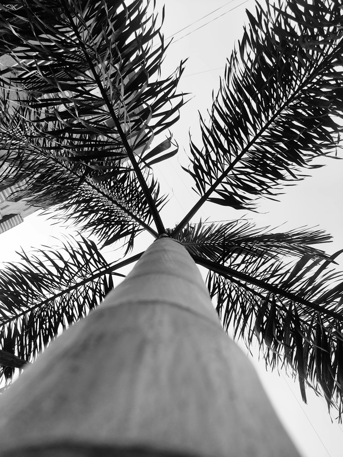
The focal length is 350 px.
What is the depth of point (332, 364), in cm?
305.8
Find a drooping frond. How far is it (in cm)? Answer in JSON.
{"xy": [249, 241], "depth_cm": 369.5}
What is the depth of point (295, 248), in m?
3.700
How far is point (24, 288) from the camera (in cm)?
352.9
